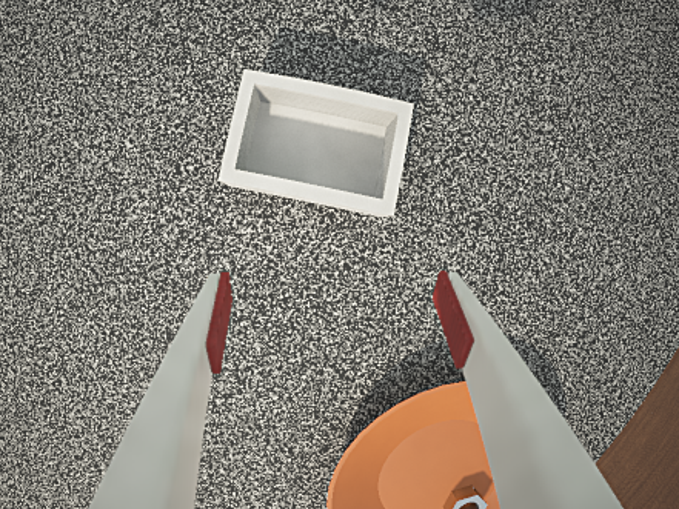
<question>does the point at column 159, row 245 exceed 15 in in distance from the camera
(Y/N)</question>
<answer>N.</answer>
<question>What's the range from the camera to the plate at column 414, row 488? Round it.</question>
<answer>Approx. 11 in.</answer>
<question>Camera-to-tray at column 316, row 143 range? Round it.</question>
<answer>Approx. 10 in.</answer>
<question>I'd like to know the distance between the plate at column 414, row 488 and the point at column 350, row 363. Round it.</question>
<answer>Approx. 4 in.</answer>
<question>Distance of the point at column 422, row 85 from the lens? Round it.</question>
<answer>Approx. 10 in.</answer>
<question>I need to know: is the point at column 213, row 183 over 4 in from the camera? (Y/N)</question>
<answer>Y.</answer>
